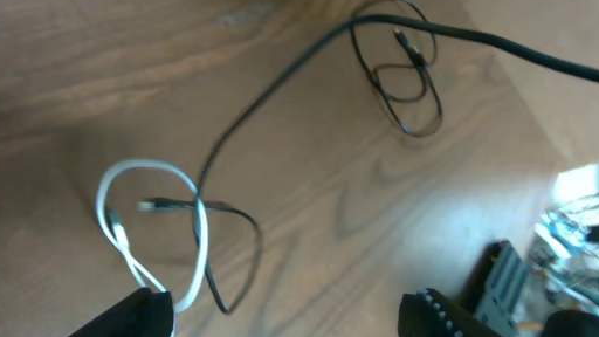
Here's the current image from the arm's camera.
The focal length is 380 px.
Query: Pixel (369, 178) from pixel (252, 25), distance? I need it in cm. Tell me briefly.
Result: Approximately 22.2 centimetres.
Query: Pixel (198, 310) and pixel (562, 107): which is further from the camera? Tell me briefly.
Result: Pixel (562, 107) is the farther one.
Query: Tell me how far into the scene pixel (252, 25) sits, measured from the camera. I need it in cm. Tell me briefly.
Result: It's roughly 43.1 centimetres from the lens.
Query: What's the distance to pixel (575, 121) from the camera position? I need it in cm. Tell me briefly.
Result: Estimated at 73.9 centimetres.
